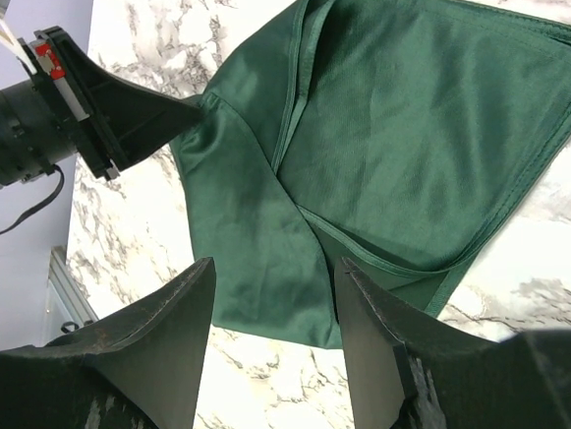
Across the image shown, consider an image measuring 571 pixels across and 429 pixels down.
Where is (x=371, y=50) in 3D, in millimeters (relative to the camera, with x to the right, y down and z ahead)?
(57, -108, 254)

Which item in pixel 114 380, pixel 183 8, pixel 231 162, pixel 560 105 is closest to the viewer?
pixel 114 380

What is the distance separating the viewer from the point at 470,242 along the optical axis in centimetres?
22.0

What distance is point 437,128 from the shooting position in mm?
228

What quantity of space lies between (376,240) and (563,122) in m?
0.123

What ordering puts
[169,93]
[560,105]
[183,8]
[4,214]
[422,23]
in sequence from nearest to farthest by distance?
[560,105] → [422,23] → [183,8] → [169,93] → [4,214]

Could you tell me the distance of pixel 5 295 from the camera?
723mm

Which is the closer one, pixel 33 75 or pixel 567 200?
pixel 567 200

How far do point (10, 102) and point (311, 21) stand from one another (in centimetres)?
20.7

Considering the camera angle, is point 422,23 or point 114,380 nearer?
point 114,380

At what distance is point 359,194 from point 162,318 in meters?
0.200

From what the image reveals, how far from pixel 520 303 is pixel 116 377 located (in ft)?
0.694

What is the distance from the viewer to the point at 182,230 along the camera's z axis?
16.82 inches

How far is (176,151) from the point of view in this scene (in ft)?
1.207

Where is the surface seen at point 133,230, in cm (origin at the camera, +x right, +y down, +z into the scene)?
(-20.0, 2.1, 50.9)

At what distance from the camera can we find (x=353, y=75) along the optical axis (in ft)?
0.873

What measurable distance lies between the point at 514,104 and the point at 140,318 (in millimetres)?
205

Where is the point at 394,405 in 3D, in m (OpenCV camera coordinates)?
(0.019, 0.033, 0.066)

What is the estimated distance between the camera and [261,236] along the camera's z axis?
331mm

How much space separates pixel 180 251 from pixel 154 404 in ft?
1.183

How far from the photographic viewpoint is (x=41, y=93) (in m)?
0.239

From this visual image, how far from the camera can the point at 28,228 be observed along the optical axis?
27.17 inches

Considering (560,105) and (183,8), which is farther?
(183,8)
